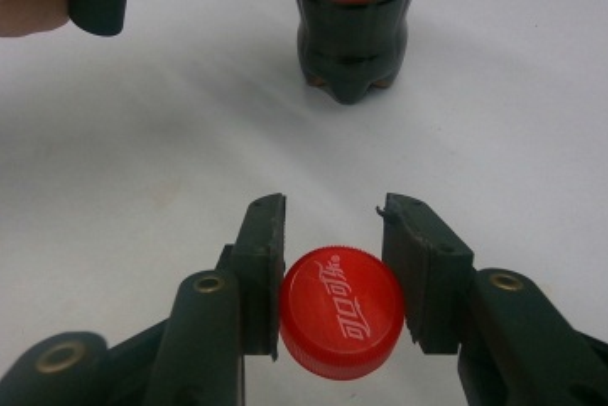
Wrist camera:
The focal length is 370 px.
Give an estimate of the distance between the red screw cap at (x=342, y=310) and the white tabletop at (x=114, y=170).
approximately 18.6 cm
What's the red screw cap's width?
approximately 2.4 cm
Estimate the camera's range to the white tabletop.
approximately 21.0 cm
